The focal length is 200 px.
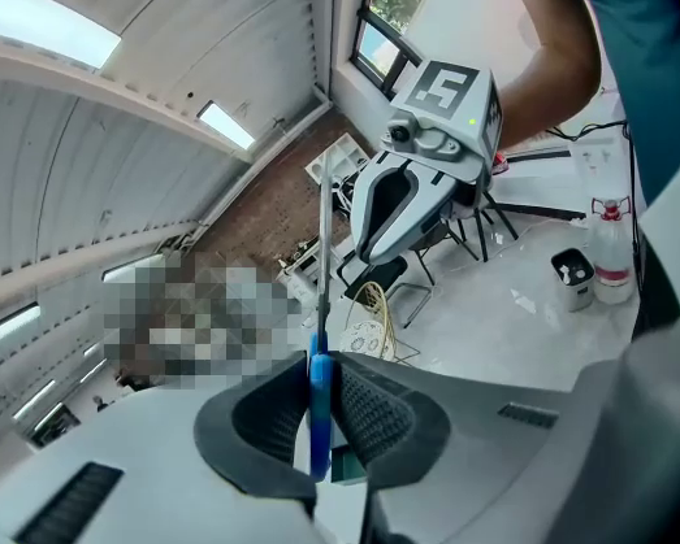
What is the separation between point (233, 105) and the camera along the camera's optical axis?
2.975 m

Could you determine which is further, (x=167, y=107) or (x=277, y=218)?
(x=277, y=218)

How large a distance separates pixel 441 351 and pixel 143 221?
22.537 feet

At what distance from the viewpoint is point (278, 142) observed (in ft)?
16.893

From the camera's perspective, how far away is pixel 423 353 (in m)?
2.371

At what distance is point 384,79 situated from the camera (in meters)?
3.496

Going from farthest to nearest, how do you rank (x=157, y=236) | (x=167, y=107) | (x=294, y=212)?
1. (x=294, y=212)
2. (x=157, y=236)
3. (x=167, y=107)

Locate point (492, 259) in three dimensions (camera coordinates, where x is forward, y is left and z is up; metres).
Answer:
(2.643, -2.305, 0.159)

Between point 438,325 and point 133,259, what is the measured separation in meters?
7.842

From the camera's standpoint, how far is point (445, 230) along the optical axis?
2.786 m

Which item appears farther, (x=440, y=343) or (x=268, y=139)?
(x=268, y=139)

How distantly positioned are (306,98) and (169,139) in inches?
173.35

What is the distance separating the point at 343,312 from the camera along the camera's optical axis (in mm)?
4607

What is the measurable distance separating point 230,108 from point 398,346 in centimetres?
549.9

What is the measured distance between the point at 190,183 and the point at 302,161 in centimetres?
361.4

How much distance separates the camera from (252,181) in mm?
5969

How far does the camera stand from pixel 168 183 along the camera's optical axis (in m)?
3.386

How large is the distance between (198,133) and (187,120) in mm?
323

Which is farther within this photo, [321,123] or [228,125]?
[321,123]

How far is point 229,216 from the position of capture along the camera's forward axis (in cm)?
631.4

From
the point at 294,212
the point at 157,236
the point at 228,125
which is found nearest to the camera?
the point at 228,125

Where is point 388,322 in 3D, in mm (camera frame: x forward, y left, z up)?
(1520, -377, -396)

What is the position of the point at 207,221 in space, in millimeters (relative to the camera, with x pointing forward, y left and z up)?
(5882, 4675, 1766)
